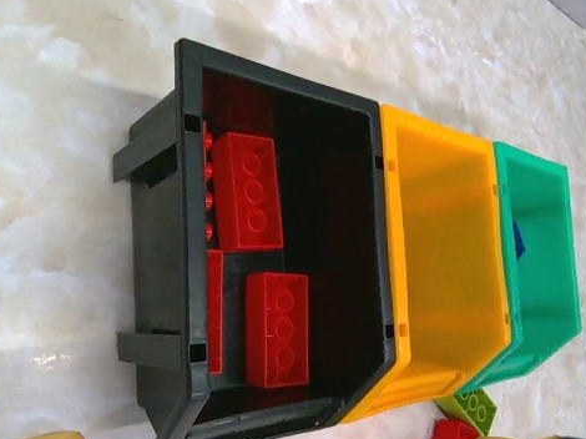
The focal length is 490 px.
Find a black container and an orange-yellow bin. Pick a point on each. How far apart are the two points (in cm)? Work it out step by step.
Black container: at (323, 127), depth ≈ 26.6 cm
Orange-yellow bin: at (441, 190), depth ≈ 35.7 cm
Gap across the image ≈ 9.7 cm
Depth gap = 35.7 − 26.6 = 9.1 cm
Distance = √(gap across the image² + depth gap²) = √(9.7² + 9.1²) = 13.3 cm
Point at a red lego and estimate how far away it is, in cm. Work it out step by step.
Position in the image: (276, 339)
Edges: (277, 273), (277, 387)
Span in pixels = 387 − 273 = 114 px
Physical span ≈ 6.4 cm
Distance from the camera = focal length × physical span / span in pixels = 490 × 6.4 / 114 = 27.5 cm
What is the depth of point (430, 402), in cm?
40.0
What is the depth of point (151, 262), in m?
0.230
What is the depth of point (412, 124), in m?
0.279
